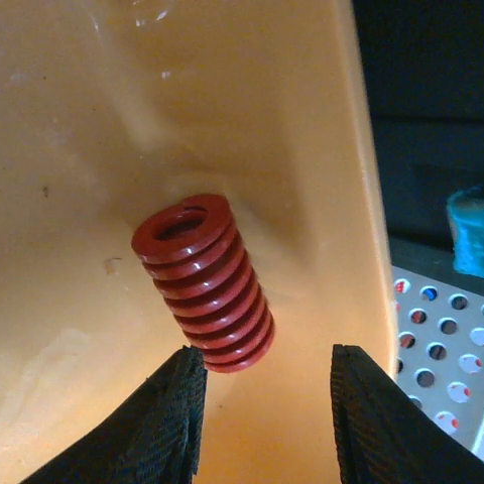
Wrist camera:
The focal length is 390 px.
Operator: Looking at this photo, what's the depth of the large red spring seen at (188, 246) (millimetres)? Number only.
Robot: 103
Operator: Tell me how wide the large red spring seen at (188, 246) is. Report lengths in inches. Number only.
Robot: 1
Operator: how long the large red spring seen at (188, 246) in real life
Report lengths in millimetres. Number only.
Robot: 56
